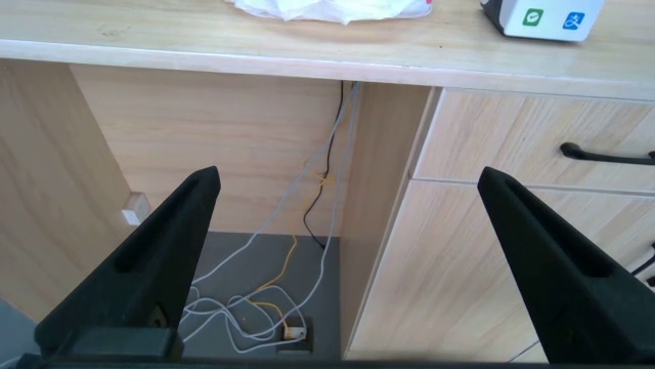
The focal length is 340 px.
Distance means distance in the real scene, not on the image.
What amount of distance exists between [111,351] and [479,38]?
1.368 ft

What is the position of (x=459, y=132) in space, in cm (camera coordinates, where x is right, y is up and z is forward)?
(14.8, 6.5, 36.9)

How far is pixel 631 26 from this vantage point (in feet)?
1.348

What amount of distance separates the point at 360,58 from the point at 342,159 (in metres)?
0.704

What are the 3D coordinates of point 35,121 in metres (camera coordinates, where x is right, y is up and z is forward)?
(-0.656, 0.161, 0.763)

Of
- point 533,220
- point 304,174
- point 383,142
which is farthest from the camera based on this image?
point 304,174

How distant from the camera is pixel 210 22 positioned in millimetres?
356

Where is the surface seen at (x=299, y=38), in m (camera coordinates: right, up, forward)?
(-0.025, 0.155, 0.339)

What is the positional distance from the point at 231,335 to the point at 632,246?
1024mm

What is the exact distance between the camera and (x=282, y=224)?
1.273m

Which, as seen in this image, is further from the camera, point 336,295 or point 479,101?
point 336,295

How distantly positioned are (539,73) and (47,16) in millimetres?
496

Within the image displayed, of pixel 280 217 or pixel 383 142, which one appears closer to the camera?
pixel 383 142

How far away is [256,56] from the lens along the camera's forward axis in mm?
306

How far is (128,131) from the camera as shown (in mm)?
986

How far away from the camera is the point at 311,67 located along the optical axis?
0.310m

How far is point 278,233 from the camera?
4.287ft

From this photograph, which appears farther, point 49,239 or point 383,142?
point 49,239

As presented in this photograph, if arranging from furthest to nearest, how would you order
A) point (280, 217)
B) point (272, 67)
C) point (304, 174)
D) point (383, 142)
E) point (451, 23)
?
point (280, 217) → point (304, 174) → point (383, 142) → point (451, 23) → point (272, 67)

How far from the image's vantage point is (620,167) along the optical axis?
0.407 m

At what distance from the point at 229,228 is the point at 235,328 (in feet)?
1.249

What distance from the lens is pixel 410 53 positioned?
33.2 centimetres

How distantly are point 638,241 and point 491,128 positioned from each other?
0.408m
